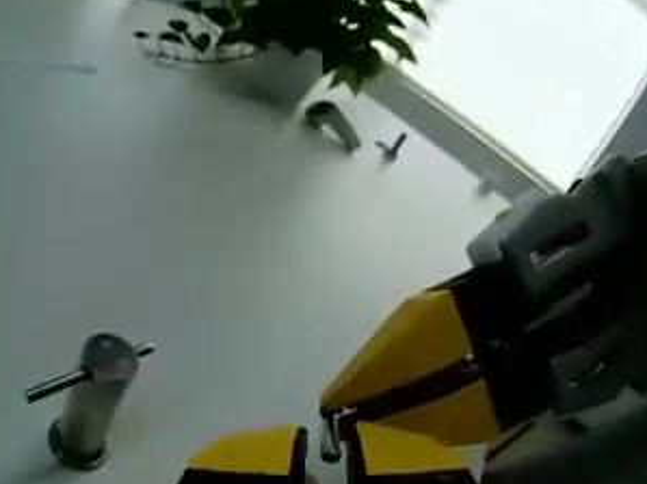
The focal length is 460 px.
- I'd like the distance from the camera to the potted plant at (288, 11). Answer in a sentence.
- From the lens, the potted plant at (288, 11) is about 0.754 m away.
- Please tell me the depth of the thin cotter pin at (332, 446) as seen from the camera. Answer in a sentence.
- Looking through the camera, the thin cotter pin at (332, 446) is about 0.124 m away.
- How much distance separates the camera from the point at (269, 258)? Answer in a sentence.
- The point at (269, 258) has a depth from the camera of 0.375 m.
- Find the depth of the point at (347, 323). Answer in a sentence.
- The distance from the camera to the point at (347, 323) is 0.363 m.
- Tell me the distance from the camera to the point at (78, 63). Answer in a sentence.
- The point at (78, 63) is at a depth of 0.472 m.
